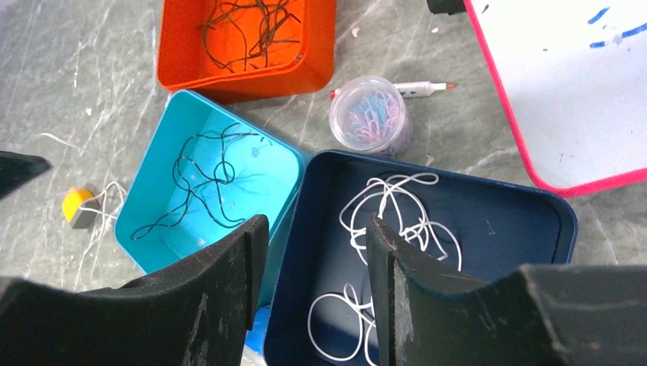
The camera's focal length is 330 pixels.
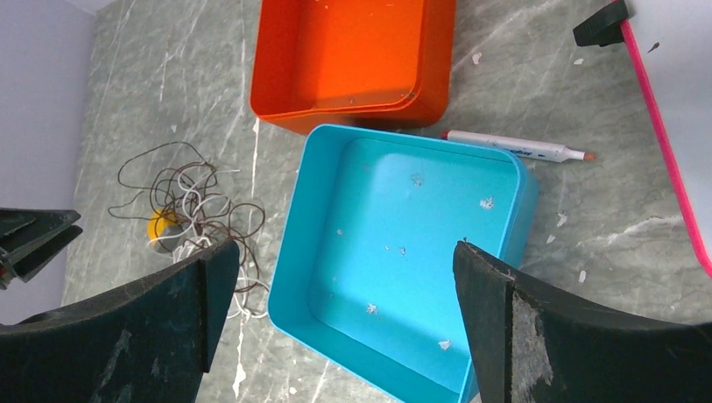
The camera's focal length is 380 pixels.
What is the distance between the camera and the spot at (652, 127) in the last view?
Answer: It's about 9.6 in away.
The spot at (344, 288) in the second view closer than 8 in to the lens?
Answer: no
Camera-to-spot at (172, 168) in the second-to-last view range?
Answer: Close to 15.0 in.
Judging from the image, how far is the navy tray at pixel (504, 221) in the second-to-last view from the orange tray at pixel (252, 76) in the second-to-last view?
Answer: 9.7 in or so.
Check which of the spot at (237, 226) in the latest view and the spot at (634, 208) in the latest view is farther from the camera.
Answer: The spot at (237, 226) in the latest view is deeper.
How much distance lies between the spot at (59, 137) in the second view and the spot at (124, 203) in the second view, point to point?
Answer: approx 10.0 in
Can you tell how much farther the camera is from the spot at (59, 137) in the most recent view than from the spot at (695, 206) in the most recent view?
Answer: My estimate is 20.6 in.
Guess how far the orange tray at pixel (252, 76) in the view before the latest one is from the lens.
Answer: 12.0 in from the camera.
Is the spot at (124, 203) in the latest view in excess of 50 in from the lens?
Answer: no
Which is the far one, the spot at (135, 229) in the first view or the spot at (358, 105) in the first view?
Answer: The spot at (135, 229) in the first view is further.
